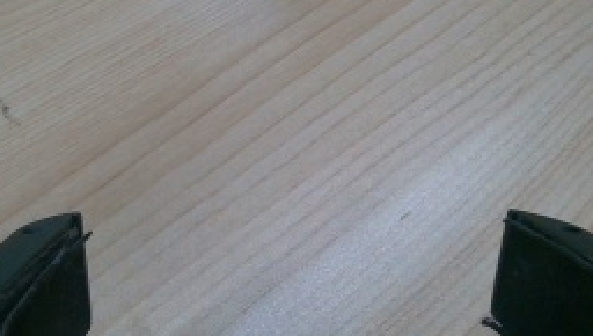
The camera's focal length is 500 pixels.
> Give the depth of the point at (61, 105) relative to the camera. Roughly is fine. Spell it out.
Eighteen centimetres.
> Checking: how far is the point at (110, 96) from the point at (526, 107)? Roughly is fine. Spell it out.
Fourteen centimetres.
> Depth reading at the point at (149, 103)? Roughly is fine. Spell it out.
Eighteen centimetres.
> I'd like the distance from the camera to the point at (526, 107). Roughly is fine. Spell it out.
Eighteen centimetres.
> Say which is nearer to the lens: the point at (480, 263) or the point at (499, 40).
The point at (480, 263).
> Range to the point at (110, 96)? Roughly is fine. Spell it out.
Eighteen centimetres.
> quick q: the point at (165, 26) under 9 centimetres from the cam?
No.
